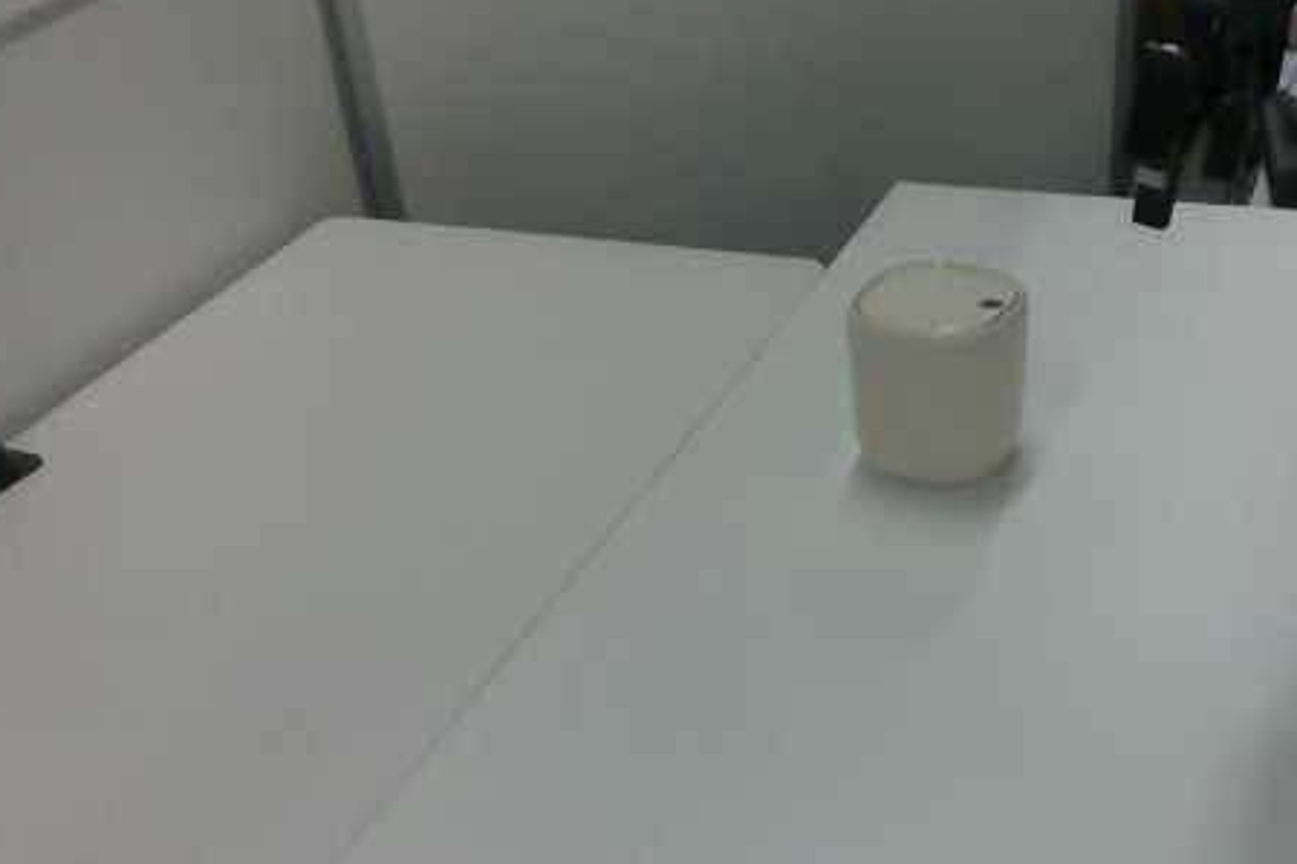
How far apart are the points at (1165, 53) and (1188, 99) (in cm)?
5.2
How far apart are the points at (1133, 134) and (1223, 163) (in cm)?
12.5
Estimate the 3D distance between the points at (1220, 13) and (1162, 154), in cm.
7.6
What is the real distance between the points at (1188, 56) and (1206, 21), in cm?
3.0
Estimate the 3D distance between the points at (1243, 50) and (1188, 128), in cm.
6.1
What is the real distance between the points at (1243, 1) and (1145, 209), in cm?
11.9
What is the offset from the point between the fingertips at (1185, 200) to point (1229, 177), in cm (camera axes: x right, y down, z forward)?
3.1, -2.0, 2.4
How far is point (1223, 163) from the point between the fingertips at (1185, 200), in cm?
4.5
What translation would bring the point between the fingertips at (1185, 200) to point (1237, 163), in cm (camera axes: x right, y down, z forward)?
3.4, -2.7, 1.6
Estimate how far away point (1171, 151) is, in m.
0.949
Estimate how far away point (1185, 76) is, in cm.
92.3
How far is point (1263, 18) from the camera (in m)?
0.928
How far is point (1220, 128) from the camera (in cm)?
103.9
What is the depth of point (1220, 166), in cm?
105.0
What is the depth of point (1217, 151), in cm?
104.7
